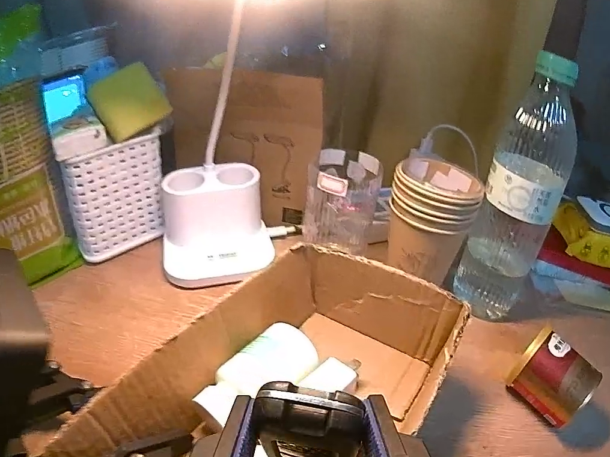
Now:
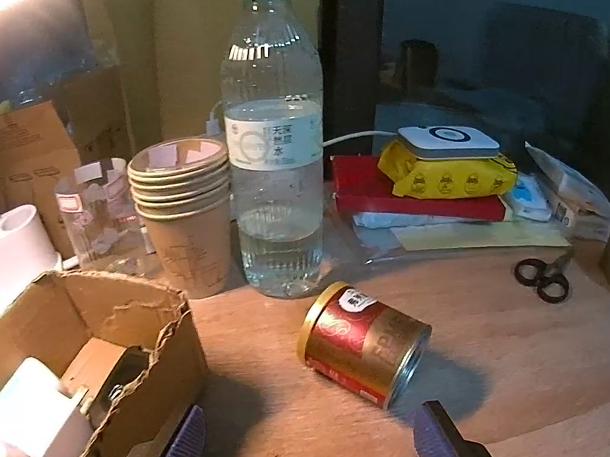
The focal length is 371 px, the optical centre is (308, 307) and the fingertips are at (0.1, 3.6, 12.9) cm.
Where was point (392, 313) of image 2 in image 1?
[582, 363]
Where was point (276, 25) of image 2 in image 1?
[558, 109]
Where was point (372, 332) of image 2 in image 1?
[568, 375]
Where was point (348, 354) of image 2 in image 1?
[547, 387]
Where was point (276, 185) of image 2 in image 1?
[524, 234]
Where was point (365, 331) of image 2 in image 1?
[563, 373]
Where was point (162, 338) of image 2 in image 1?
[455, 339]
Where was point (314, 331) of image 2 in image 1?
[529, 363]
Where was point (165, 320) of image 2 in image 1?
[425, 319]
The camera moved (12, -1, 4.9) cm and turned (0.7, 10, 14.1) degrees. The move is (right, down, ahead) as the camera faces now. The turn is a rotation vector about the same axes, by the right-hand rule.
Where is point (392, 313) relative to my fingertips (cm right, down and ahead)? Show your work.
In image 1: (582, 363)
Lens distortion: too large to triangulate
Depth by eye ≈ 19.9 cm
Right of the camera = (x - centre x) × depth / focal length = (392 - 308) × 19.9 / 371 = 4.5 cm
Down from the camera = (y - centre y) × depth / focal length = (313 - 307) × 19.9 / 371 = 0.3 cm
From the fingertips = (right, down, depth) - fingertips = (4.5, 0.3, 19.9) - (0.1, 3.6, 12.9) = (4.4, -3.3, 7.0) cm
Between the fingers? no
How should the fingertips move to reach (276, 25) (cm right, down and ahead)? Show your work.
In image 1: (558, 109)
Lens distortion: too large to triangulate
Depth by eye ≈ 16.3 cm
Right of the camera ≈ -1.8 cm
Down from the camera ≈ -15.8 cm
From the fingertips = (right, down, depth) - fingertips = (-1.8, -15.8, 16.3) - (0.1, 3.6, 12.9) = (-1.9, -19.4, 3.4) cm
Between the fingers? no
